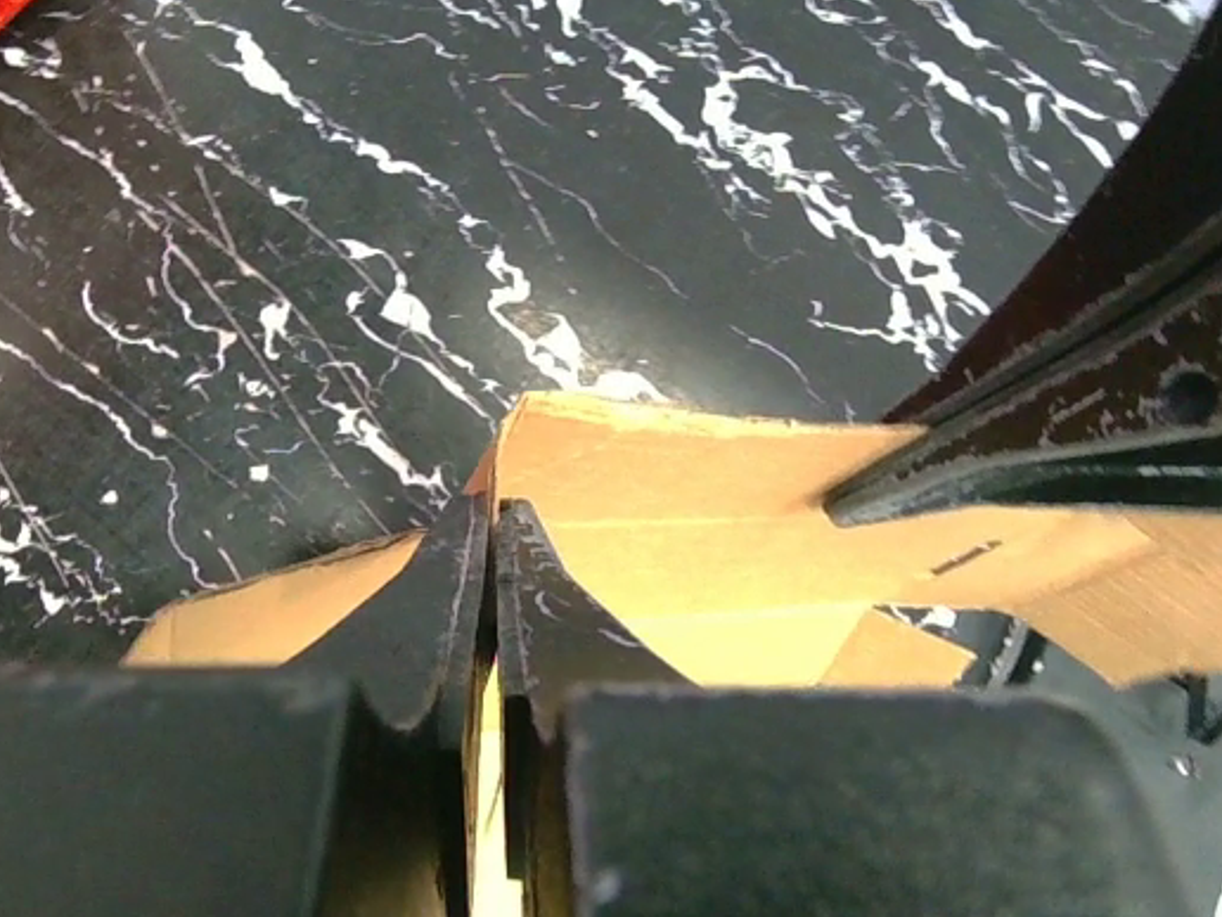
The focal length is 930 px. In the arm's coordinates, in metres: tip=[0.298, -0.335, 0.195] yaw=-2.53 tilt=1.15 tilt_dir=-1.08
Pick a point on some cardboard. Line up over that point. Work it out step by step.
Cardboard: pixel (683, 515)
Where the gripper would land: (351, 590)
Gap right in the image ≈ 0.052 m
Gap up in the image ≈ 0.008 m
Image right, in the arm's axes = (cos(yaw), sin(yaw)) = (cos(-2.53), sin(-2.53)) = (-0.819, -0.574)
Image up, in the arm's axes = (-sin(yaw), cos(yaw)) = (0.574, -0.819)
Move = gap right · image right + gap up · image up = 0.052 · (-0.819, -0.574) + 0.008 · (0.574, -0.819) = (-0.038, -0.036) m
Goal = tip + move = (0.298, -0.335) + (-0.038, -0.036) = (0.260, -0.371) m
Length of the move = √((-0.038)² + (-0.036)²) = 0.052 m
Lined up to begin with (within 0.02 m)? 0.052 ≥ 0.02, so no
